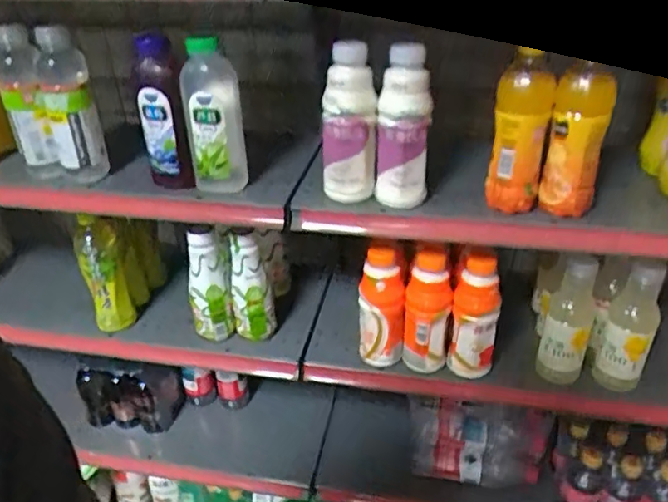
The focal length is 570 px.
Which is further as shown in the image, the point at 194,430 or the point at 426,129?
the point at 194,430

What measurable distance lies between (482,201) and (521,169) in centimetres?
6.6

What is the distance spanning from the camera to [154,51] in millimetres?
713

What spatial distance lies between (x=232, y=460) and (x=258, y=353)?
1.315ft

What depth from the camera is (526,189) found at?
0.68 m

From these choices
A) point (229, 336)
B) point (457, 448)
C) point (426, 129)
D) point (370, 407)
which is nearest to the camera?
point (426, 129)

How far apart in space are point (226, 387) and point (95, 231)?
0.47 m

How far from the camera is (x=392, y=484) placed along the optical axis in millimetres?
1124

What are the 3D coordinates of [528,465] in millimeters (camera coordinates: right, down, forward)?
(357, 392, 1040)

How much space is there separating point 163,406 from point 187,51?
0.77 m

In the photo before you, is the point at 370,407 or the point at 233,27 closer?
the point at 233,27

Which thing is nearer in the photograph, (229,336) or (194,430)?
(229,336)

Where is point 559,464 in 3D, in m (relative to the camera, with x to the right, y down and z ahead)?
(0.401, 0.379, 1.008)

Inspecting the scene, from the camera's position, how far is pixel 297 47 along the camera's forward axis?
0.86 metres

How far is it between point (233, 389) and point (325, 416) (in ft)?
0.69

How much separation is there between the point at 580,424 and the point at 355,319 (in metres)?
0.42

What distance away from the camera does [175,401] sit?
1.23m

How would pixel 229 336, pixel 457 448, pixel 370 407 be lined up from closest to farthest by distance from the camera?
pixel 229 336
pixel 457 448
pixel 370 407

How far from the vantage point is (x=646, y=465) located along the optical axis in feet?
3.09

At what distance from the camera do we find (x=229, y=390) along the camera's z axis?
1237 millimetres

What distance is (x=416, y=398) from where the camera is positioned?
1.11 metres

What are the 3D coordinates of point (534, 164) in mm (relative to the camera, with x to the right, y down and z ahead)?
(256, -111, 723)

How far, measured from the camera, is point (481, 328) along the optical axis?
811 mm
